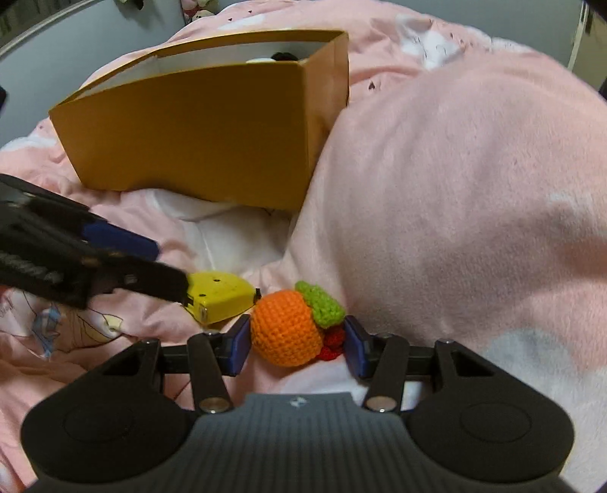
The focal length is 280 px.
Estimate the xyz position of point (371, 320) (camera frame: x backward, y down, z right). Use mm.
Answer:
(-139, 32, 37)

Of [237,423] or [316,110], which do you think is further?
[316,110]

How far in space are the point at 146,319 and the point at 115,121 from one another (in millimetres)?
165

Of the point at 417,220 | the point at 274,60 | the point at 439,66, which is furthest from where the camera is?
the point at 439,66

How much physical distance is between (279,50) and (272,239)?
25.0cm

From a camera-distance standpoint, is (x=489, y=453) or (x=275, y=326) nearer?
(x=489, y=453)

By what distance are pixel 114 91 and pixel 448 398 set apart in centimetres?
26.2

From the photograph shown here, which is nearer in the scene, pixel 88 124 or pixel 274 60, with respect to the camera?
pixel 88 124

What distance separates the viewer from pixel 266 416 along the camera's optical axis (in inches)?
2.01

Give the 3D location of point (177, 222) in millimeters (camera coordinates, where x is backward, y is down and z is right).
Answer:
(-230, -30, -104)

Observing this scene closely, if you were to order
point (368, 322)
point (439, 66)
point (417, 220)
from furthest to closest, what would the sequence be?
point (439, 66) → point (368, 322) → point (417, 220)

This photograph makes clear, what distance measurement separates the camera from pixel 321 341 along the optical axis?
131mm

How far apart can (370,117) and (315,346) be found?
149mm

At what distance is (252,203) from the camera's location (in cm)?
22.9

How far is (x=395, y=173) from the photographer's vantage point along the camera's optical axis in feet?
0.436

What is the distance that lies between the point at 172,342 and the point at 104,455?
16.9 centimetres

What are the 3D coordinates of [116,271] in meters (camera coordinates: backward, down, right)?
(-0.100, 0.006, -0.074)

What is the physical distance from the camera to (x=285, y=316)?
0.127 m

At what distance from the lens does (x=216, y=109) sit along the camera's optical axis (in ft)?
0.529

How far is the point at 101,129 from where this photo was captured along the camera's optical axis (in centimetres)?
19.4

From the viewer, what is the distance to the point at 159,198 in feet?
0.756

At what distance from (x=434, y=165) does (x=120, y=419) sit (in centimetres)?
15.1

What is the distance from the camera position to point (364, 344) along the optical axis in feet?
0.333
